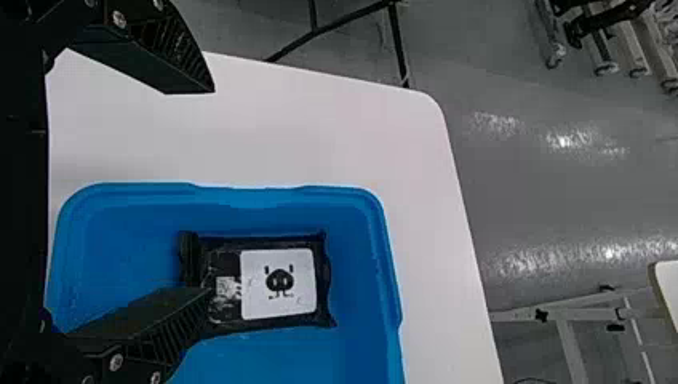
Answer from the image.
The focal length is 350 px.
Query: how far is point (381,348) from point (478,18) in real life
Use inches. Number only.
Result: 94
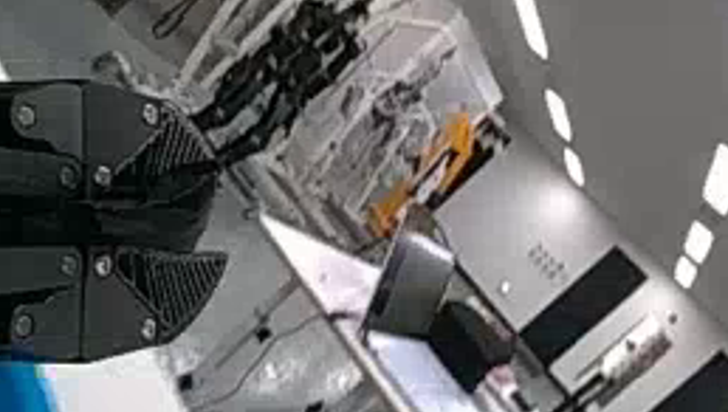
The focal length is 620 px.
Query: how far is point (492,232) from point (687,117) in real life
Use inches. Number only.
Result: 161
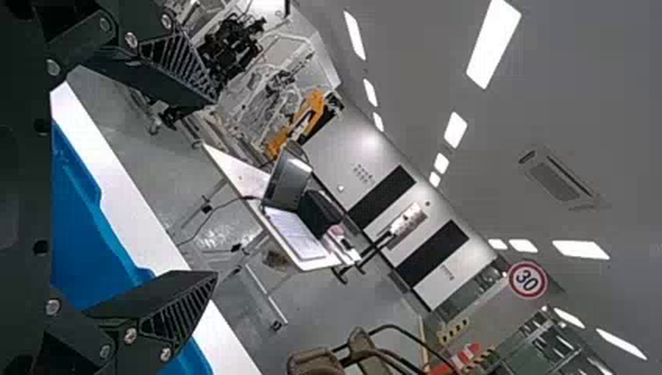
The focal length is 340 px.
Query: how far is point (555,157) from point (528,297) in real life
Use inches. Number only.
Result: 73
